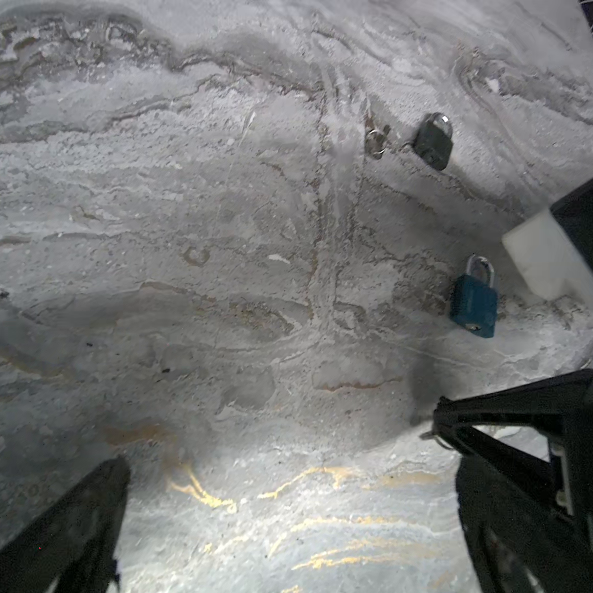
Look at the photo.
**Placing a thin print of this photo face up on a lightbox and looking down, which side would the blue padlock at x=474, y=295 appear on: right or left?**
right

**Would the test x > width / 2 evaluate to true for the blue padlock at x=474, y=295?**
yes

